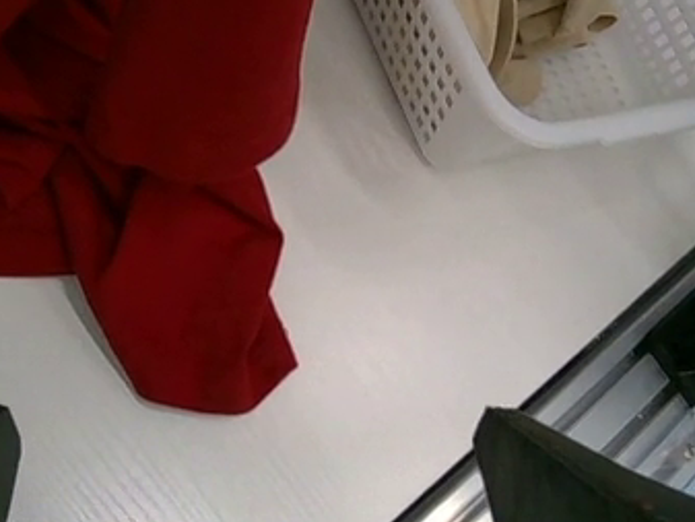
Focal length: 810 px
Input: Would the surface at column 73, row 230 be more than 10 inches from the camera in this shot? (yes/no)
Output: yes
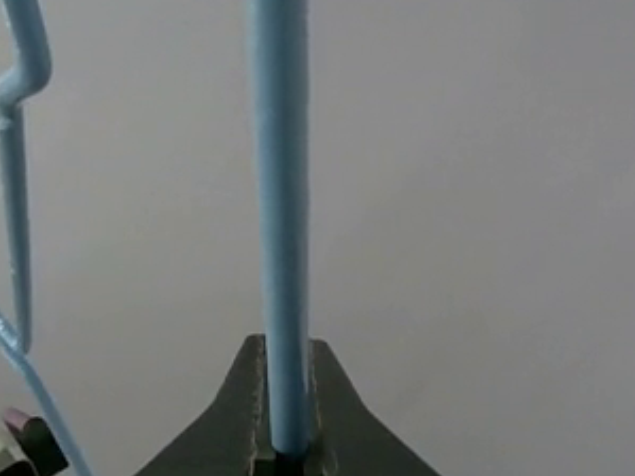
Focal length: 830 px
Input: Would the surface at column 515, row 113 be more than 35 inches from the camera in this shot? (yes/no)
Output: no
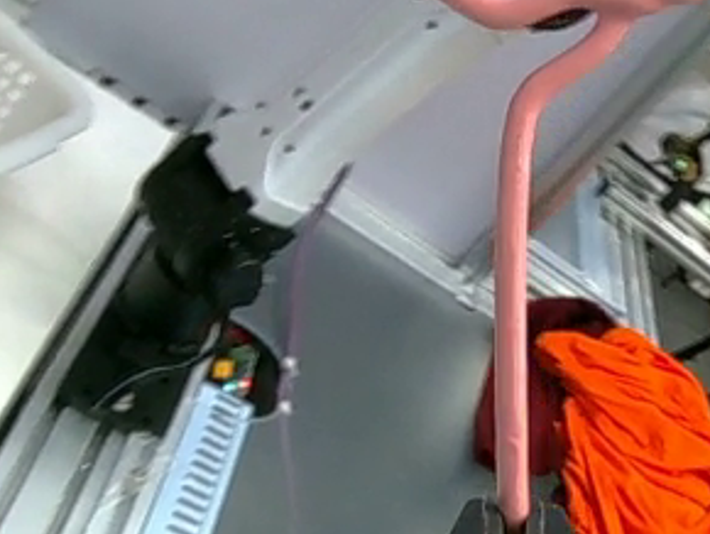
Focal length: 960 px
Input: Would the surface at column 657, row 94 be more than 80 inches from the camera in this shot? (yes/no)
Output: no
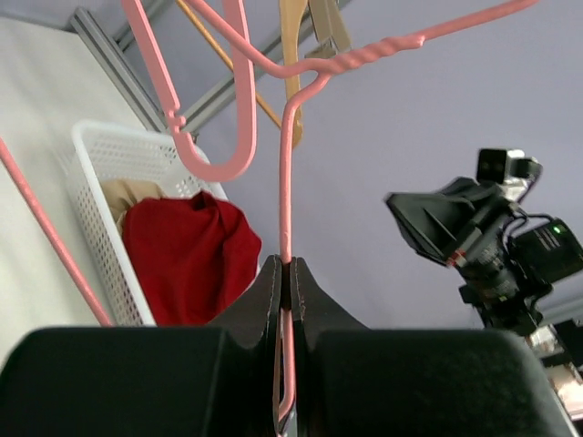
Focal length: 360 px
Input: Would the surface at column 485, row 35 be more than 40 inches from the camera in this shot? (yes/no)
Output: no
